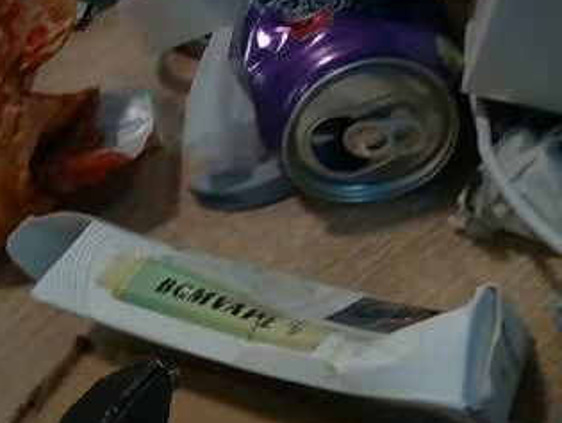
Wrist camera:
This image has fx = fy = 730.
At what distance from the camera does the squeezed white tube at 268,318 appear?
6.8 inches from the camera.
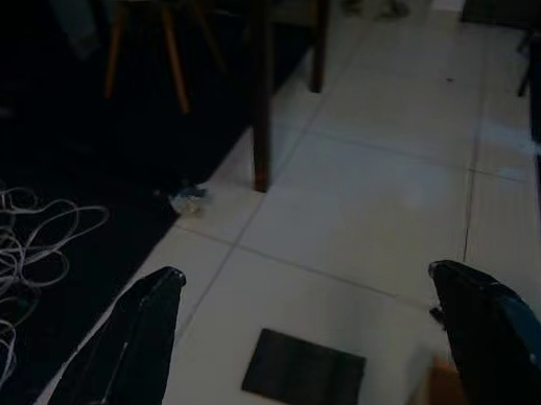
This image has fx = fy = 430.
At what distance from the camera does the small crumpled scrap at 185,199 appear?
44.3 inches from the camera.
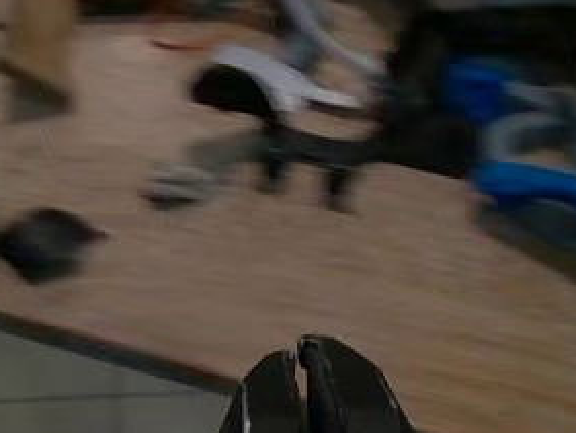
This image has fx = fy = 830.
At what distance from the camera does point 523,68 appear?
11.7 inches from the camera.
